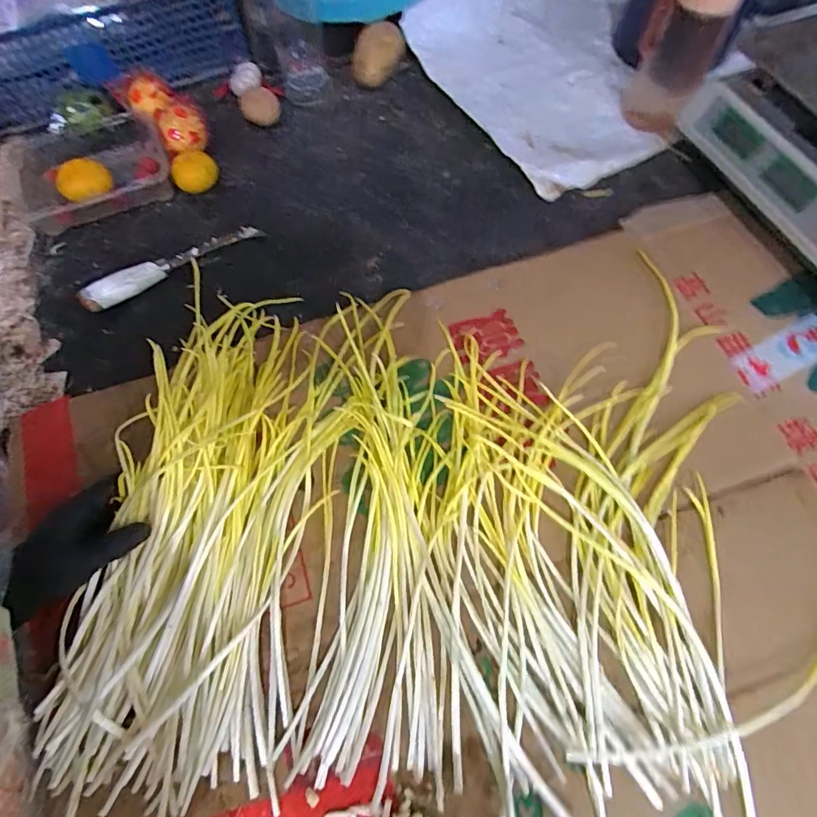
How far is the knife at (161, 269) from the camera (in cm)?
50.8
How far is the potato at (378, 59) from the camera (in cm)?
60.9
